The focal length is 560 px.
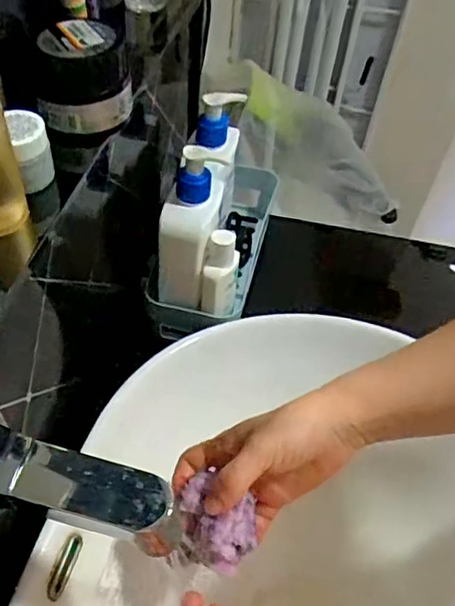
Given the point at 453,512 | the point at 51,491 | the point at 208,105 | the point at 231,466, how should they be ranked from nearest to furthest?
the point at 51,491
the point at 231,466
the point at 453,512
the point at 208,105

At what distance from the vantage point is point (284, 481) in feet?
1.38

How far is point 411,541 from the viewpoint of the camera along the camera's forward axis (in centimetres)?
51.7

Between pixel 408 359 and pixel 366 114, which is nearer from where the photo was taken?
pixel 408 359

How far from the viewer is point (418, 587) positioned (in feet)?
1.64

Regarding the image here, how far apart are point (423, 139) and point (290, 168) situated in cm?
82.9

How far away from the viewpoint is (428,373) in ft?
1.27

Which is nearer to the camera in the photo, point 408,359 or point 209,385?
point 408,359

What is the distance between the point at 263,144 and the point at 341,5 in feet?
1.72

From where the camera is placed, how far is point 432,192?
1.84m

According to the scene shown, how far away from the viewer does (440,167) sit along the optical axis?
181.9 cm

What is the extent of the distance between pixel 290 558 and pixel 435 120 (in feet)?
4.73

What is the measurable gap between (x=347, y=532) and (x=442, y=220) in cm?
151.8

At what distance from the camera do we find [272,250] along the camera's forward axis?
790mm

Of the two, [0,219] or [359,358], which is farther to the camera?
[359,358]

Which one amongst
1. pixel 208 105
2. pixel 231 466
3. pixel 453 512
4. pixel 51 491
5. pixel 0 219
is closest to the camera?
pixel 51 491

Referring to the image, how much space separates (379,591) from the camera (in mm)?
504

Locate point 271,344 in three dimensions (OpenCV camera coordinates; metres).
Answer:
(0.040, 0.042, 0.546)

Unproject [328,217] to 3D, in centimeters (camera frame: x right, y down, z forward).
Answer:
(17.7, -14.5, 109.5)

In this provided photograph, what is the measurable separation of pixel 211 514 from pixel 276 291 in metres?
0.48

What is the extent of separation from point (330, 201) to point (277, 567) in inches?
28.21

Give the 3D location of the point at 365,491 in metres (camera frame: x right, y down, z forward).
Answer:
(0.131, 0.180, 0.538)

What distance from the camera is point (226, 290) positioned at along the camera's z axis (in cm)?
56.7
